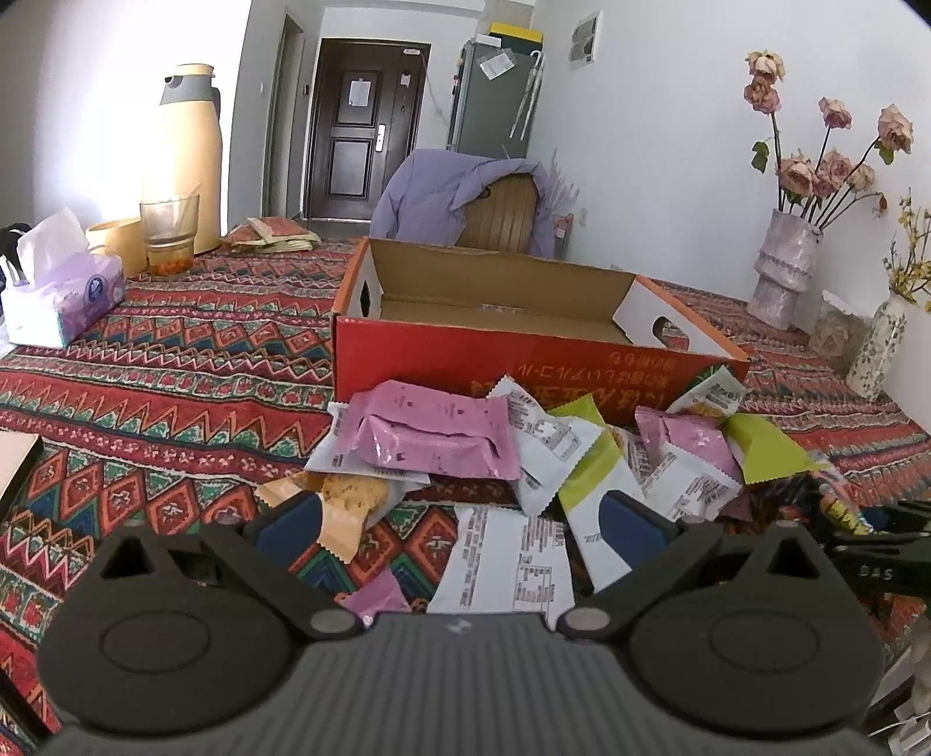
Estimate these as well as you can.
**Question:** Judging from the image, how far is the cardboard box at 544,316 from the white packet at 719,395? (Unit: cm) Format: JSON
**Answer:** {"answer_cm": 25.4}

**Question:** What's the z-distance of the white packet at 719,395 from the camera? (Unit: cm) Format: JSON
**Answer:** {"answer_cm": 27.9}

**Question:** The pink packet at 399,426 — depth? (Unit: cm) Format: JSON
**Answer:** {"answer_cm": 21.5}

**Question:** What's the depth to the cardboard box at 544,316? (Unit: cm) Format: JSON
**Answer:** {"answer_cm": 49.8}

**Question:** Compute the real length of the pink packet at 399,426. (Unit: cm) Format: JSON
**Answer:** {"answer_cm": 8.9}

